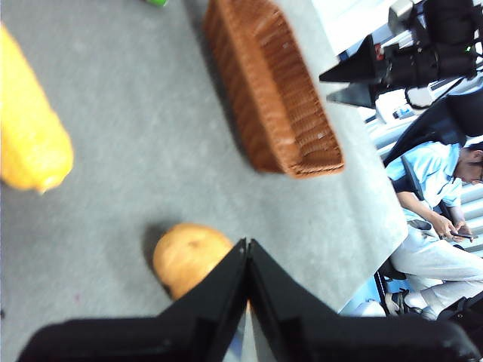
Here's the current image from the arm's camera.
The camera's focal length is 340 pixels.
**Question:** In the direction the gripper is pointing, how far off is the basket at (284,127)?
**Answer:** Around 43.3cm

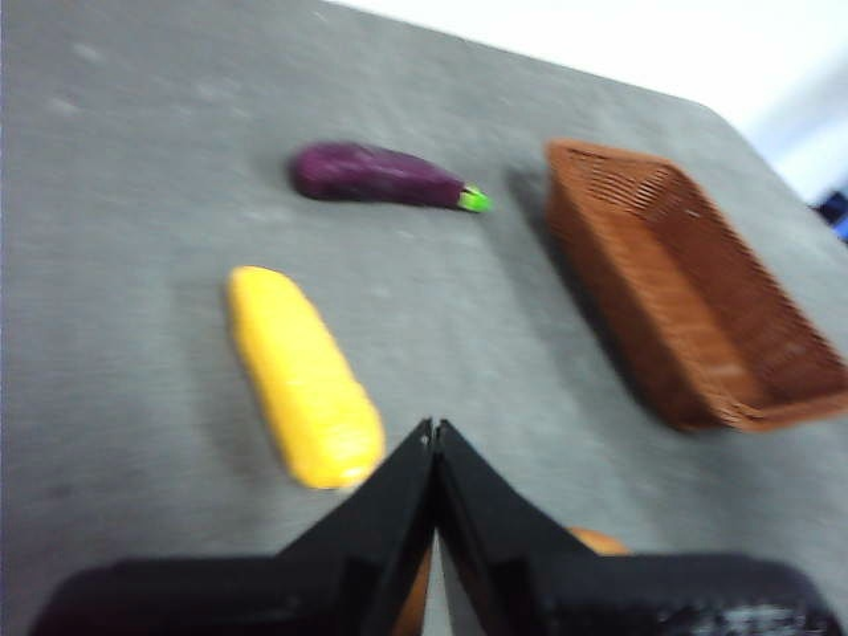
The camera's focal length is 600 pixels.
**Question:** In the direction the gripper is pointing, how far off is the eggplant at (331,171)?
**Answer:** Around 31.5cm

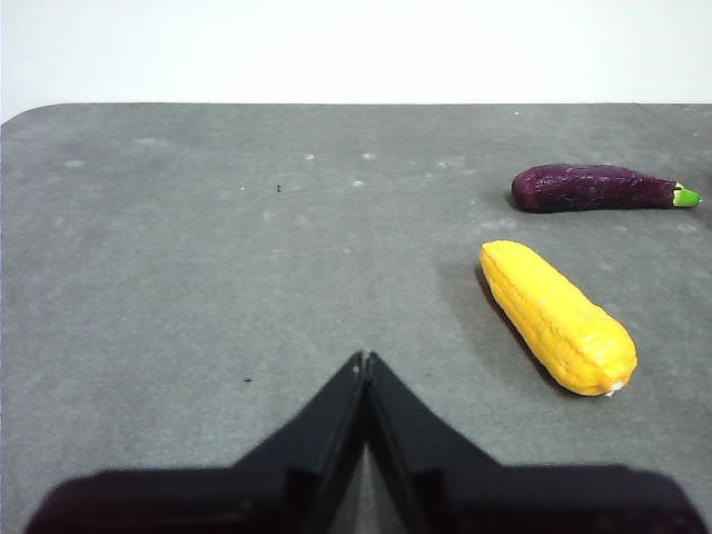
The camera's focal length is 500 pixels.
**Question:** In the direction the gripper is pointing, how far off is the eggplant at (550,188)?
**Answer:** Around 32.0cm

